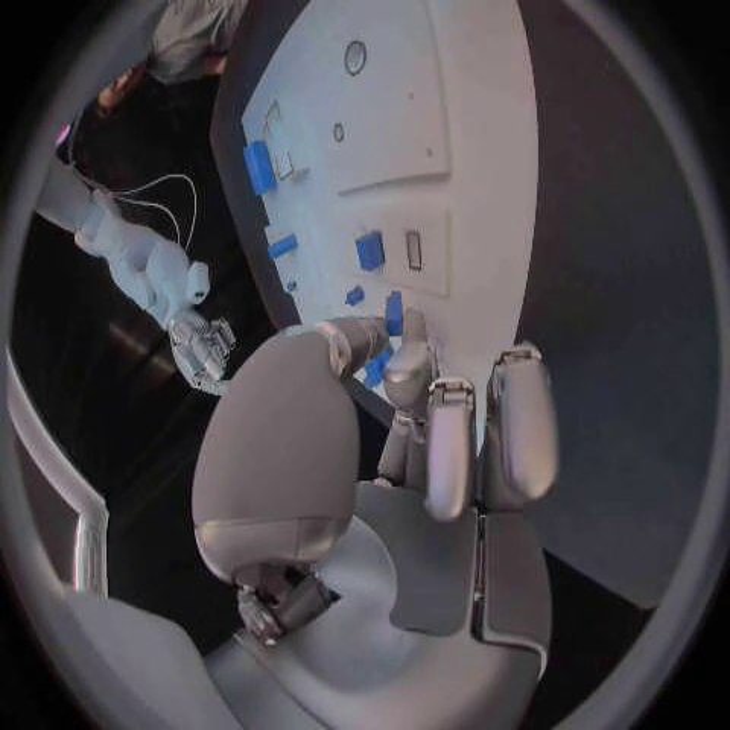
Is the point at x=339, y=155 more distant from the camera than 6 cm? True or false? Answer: True
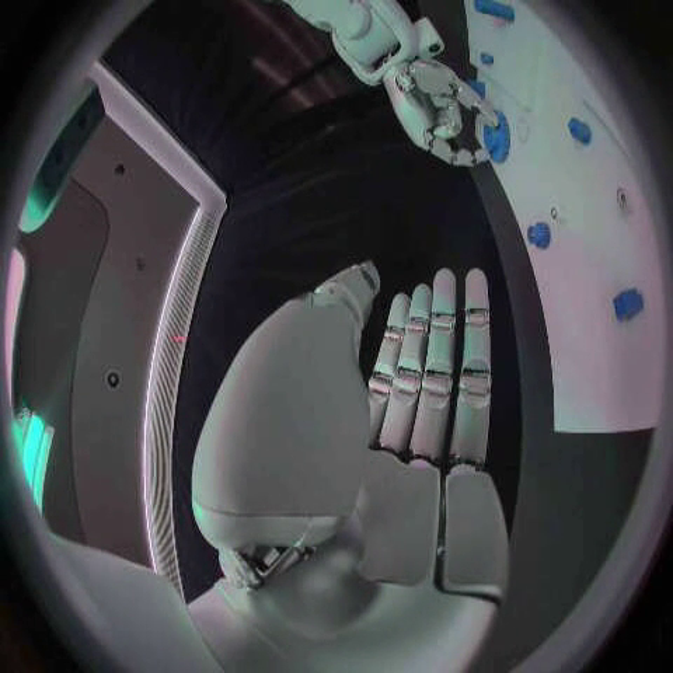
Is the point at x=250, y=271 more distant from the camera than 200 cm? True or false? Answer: False
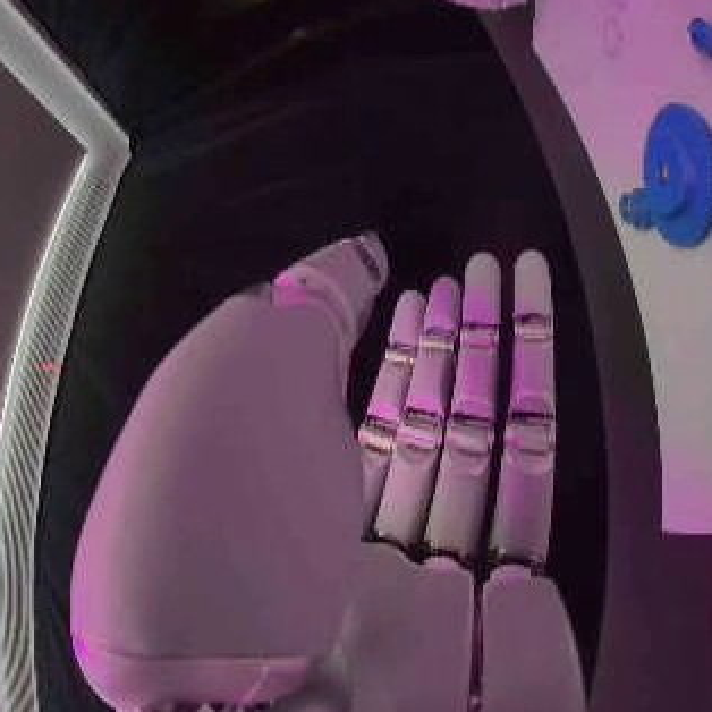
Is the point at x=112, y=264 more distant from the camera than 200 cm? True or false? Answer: False
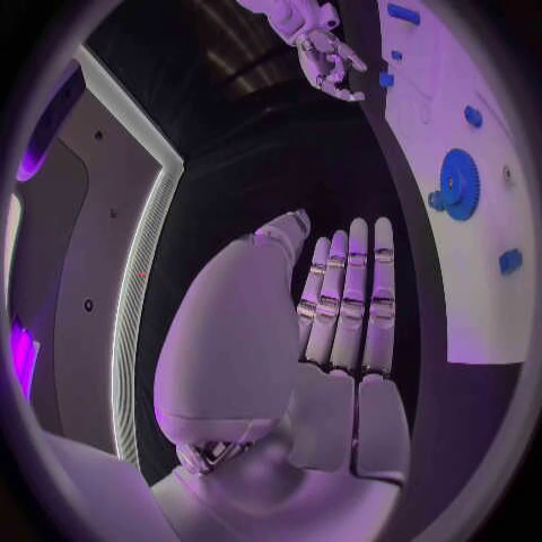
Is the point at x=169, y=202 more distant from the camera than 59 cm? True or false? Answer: True
